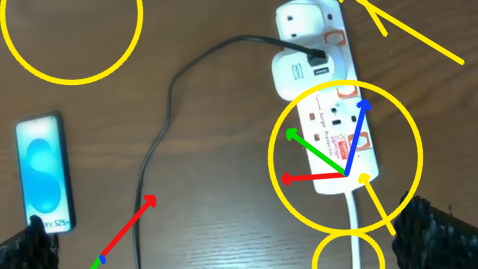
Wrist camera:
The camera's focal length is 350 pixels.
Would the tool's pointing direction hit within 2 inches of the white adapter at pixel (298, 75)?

Nope.

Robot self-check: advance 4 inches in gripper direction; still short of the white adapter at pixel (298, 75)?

Yep.

